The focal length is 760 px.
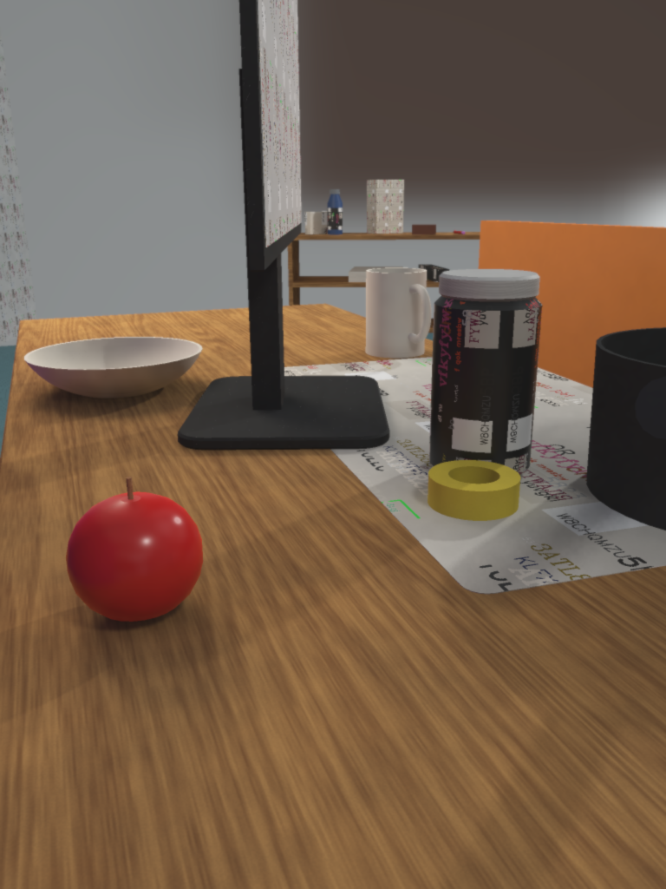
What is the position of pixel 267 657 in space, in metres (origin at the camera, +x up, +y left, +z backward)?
(-0.090, 0.028, -0.322)

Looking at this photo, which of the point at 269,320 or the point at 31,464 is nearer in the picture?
the point at 31,464

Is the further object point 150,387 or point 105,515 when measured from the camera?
point 150,387

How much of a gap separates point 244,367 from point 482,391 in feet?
1.451

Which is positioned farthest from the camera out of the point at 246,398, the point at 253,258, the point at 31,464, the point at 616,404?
the point at 246,398

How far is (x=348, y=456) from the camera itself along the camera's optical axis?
57.3 centimetres

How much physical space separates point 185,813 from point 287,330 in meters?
0.939

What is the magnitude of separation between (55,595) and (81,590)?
5.3 centimetres

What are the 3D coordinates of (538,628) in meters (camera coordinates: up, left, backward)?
(-0.083, -0.093, -0.342)

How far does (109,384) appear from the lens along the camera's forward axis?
2.325 feet

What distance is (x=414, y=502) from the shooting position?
485 millimetres

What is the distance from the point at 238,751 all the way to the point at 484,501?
234mm

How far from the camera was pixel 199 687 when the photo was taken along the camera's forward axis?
0.303m

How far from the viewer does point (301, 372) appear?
0.855m

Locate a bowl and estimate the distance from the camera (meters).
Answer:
[114,358], 0.844 meters

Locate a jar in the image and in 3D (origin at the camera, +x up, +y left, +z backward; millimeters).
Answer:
[485, 366], at (50, -97, -486)

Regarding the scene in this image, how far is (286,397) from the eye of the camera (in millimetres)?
706

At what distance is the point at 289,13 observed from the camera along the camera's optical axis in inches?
25.53

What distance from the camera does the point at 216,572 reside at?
1.299ft
